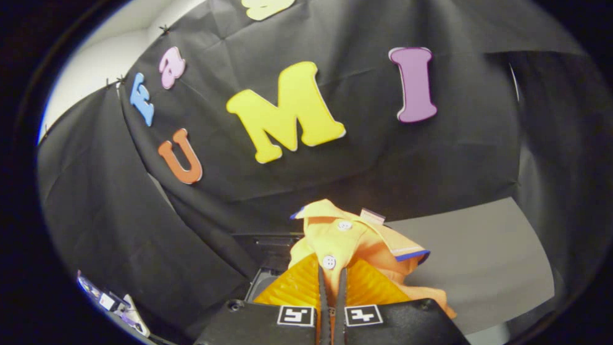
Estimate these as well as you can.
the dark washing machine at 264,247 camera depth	0.557 meters.
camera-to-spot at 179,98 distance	0.725 meters.
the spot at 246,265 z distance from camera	1.255 meters.
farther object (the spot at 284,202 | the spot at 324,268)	The spot at 284,202.
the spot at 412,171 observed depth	0.638 meters.
